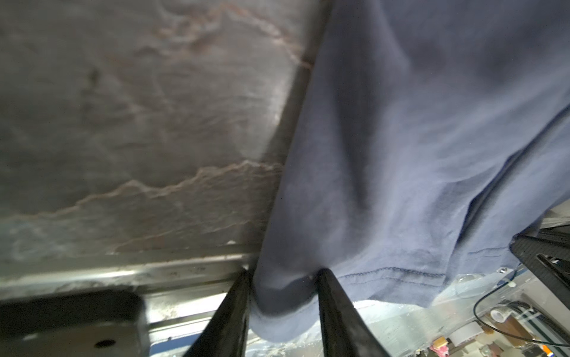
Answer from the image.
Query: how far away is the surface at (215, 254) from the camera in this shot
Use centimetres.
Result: 7.8
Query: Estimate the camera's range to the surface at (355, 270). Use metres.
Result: 0.108
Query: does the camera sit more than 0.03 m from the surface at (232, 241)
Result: Yes.
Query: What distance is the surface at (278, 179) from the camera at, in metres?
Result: 0.067
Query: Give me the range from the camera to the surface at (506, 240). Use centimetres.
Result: 17.7
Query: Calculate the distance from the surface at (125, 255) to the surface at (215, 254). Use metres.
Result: 0.029
